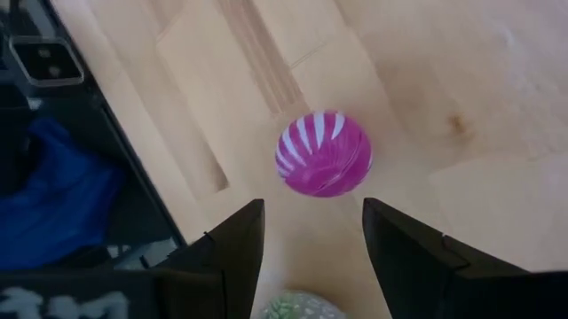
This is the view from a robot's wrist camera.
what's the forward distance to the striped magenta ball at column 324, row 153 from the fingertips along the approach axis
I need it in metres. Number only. 0.040
